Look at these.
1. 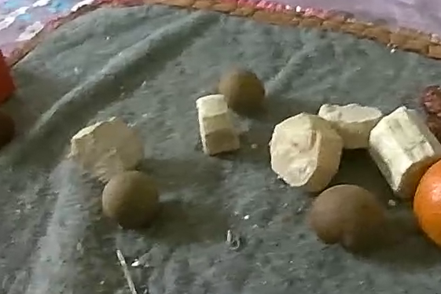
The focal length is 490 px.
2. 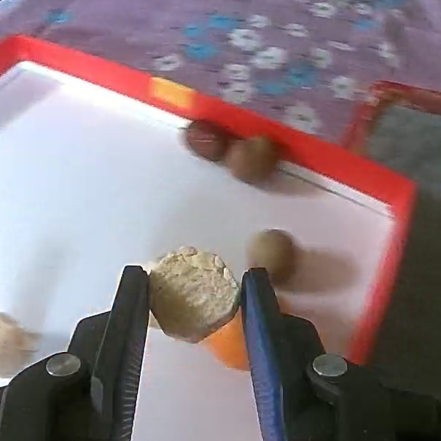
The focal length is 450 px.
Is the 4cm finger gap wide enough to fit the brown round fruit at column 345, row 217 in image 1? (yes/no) Yes.
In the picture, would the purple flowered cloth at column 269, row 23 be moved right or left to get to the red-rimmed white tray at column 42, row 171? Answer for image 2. Left.
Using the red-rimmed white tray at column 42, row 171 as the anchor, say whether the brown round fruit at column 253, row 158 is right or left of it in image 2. Right.
